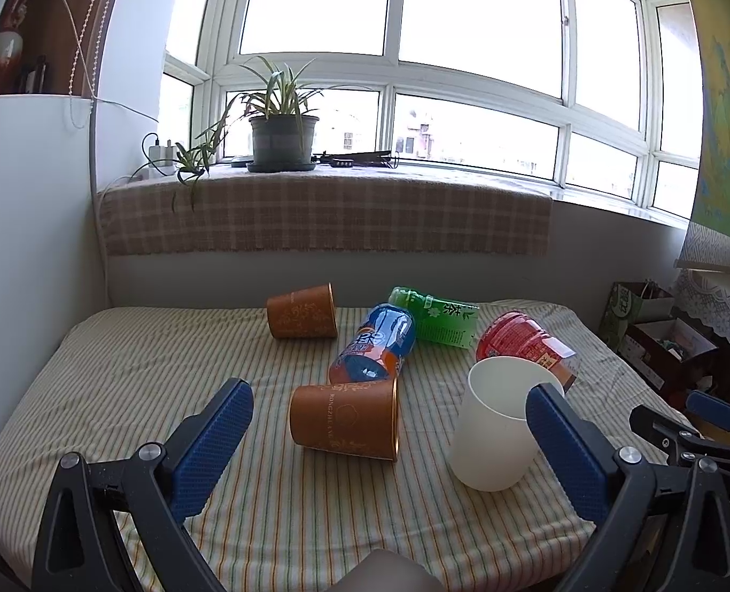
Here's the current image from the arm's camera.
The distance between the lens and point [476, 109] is 118.8 cm.
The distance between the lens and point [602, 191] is 138.6 cm.
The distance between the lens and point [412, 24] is 100.3 cm.
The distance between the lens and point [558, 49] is 106.3 cm.
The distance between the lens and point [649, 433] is 12.3 cm.
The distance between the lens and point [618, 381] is 33.1 cm.
